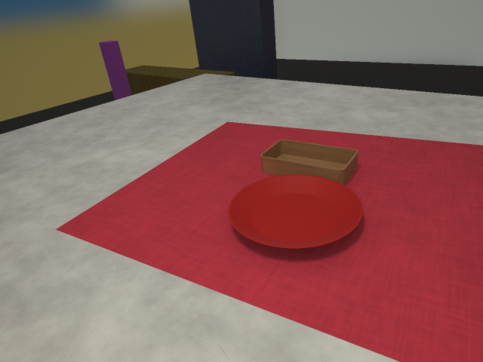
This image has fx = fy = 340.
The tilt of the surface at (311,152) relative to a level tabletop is 90 deg.
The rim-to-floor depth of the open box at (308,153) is 2.7 cm.
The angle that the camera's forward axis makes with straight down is 62 deg.
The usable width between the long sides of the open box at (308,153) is 7.1 cm.
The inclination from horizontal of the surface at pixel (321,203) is 1 deg.
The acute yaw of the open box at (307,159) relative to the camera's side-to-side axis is 33 deg.
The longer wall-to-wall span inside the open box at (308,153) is 13.1 cm.
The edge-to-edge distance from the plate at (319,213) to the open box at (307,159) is 1.2 cm.
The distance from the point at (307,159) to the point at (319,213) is 16.2 cm.
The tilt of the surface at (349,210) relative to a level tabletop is 30 deg.
